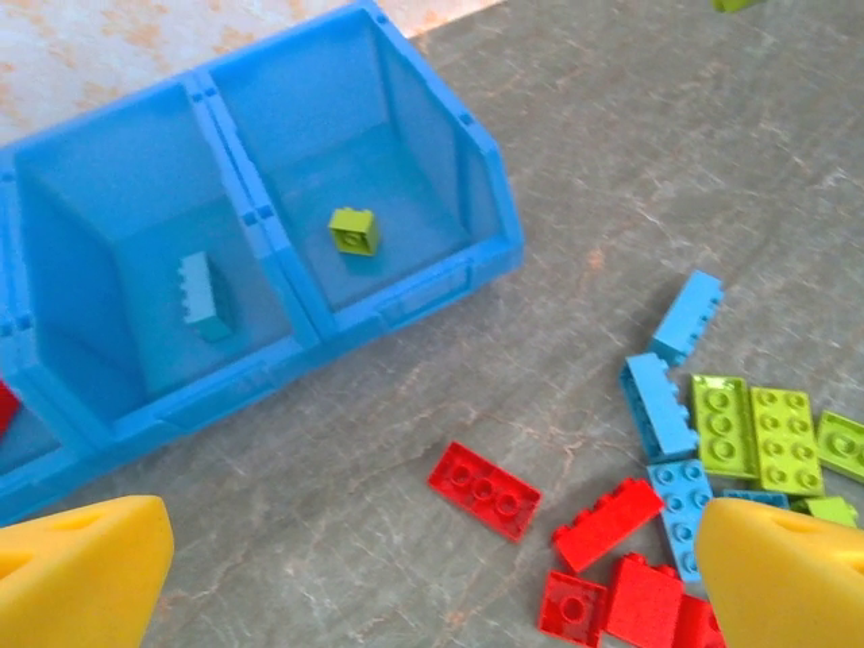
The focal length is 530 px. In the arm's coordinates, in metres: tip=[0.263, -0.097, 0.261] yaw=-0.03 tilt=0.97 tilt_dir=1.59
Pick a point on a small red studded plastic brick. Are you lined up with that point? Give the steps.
Small red studded plastic brick: at (571, 610)
Spot straight below the gripper: (471, 593)
Gap right in the image ≈ 0.054 m
Gap up in the image ≈ -0.010 m
Image right, in the arm's axes = (cos(yaw), sin(yaw)) = (cos(-0.03), sin(-0.03)) = (1.000, -0.030)
Image up, in the arm's axes = (-sin(yaw), cos(yaw)) = (0.030, 1.000)
Move = gap right · image right + gap up · image up = 0.054 · (1.000, -0.030) + (-0.010) · (0.030, 1.000) = (0.054, -0.012) m
Target = tip + move = (0.263, -0.097) + (0.054, -0.012) = (0.317, -0.109) m
Length of the move = √(0.054² + (-0.012)²) = 0.055 m
Lined up (within 0.02 m)? 0.055 ≥ 0.02, so no
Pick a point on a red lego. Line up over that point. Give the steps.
Red lego: at (473, 482)
Spot straight below the gripper: (471, 593)
Gap right in the image ≈ 0.003 m
Gap up in the image ≈ 0.060 m
Image right, in the arm's axes = (cos(yaw), sin(yaw)) = (cos(-0.03), sin(-0.03)) = (1.000, -0.030)
Image up, in the arm's axes = (-sin(yaw), cos(yaw)) = (0.030, 1.000)
Move = gap right · image right + gap up · image up = 0.003 · (1.000, -0.030) + 0.060 · (0.030, 1.000) = (0.005, 0.060) m
Target = tip + move = (0.263, -0.097) + (0.005, 0.060) = (0.268, -0.037) m
Length of the move = √(0.005² + 0.060²) = 0.060 m
Lined up to begin with (within 0.02 m)? 0.060 ≥ 0.02, so no
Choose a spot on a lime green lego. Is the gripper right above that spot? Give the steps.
Lime green lego: at (721, 398)
Spot straight below the gripper: (471, 593)
Gap right in the image ≈ 0.167 m
Gap up in the image ≈ 0.111 m
Image right, in the arm's axes = (cos(yaw), sin(yaw)) = (cos(-0.03), sin(-0.03)) = (1.000, -0.030)
Image up, in the arm's axes = (-sin(yaw), cos(yaw)) = (0.030, 1.000)
Move = gap right · image right + gap up · image up = 0.167 · (1.000, -0.030) + 0.111 · (0.030, 1.000) = (0.170, 0.106) m
Target = tip + move = (0.263, -0.097) + (0.170, 0.106) = (0.433, 0.009) m
Length of the move = √(0.170² + 0.106²) = 0.200 m
Lined up (within 0.02 m)? 0.200 ≥ 0.02, so no
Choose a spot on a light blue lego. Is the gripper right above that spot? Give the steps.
Light blue lego: at (694, 307)
Spot straight below the gripper: (471, 593)
Gap right in the image ≈ 0.155 m
Gap up in the image ≈ 0.166 m
Image right, in the arm's axes = (cos(yaw), sin(yaw)) = (cos(-0.03), sin(-0.03)) = (1.000, -0.030)
Image up, in the arm's axes = (-sin(yaw), cos(yaw)) = (0.030, 1.000)
Move = gap right · image right + gap up · image up = 0.155 · (1.000, -0.030) + 0.166 · (0.030, 1.000) = (0.160, 0.161) m
Target = tip + move = (0.263, -0.097) + (0.160, 0.161) = (0.423, 0.064) m
Length of the move = √(0.160² + 0.161²) = 0.227 m
Lined up (within 0.02 m)? 0.227 ≥ 0.02, so no
